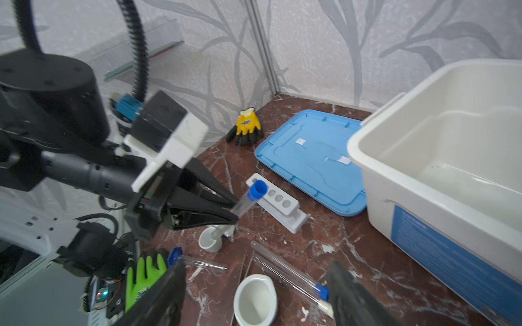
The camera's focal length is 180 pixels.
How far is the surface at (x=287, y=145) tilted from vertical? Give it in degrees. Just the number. 89
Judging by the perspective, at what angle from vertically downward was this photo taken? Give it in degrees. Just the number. 51
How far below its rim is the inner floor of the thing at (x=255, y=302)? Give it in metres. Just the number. 0.028
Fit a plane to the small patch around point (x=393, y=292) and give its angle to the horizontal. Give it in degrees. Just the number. 0
